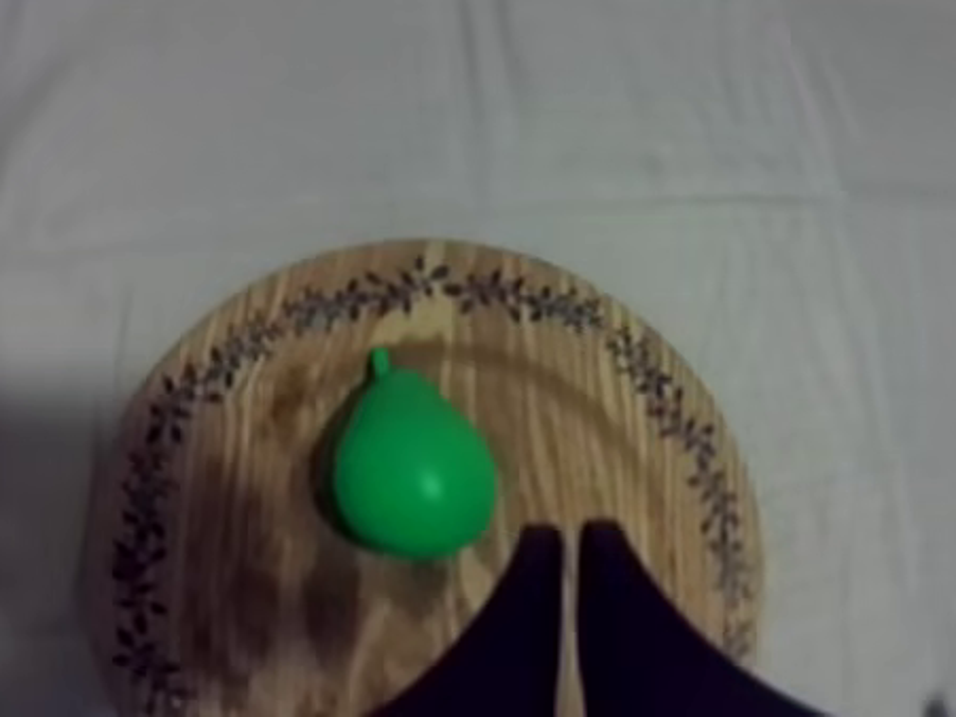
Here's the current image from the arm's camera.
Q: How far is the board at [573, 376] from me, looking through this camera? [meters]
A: 0.404 m from the camera.
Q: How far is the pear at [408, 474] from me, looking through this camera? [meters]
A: 0.328 m from the camera.
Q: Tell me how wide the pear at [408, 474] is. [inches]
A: It's about 2.9 in across.
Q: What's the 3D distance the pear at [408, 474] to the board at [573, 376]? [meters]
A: About 0.109 m.
